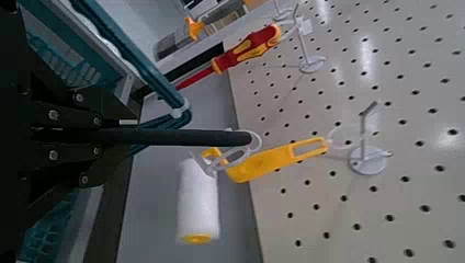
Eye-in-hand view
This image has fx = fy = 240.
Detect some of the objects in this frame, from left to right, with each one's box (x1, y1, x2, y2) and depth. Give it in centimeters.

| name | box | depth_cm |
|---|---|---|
| red yellow screwdriver | [177, 24, 282, 90] | 30.6 |
| white pegboard | [229, 0, 465, 263] | 28.9 |
| white metal pegboard hook | [273, 0, 292, 21] | 46.6 |
| white metal pegboard hook | [283, 2, 327, 73] | 35.6 |
| white metal pegboard hook | [349, 101, 393, 175] | 24.4 |

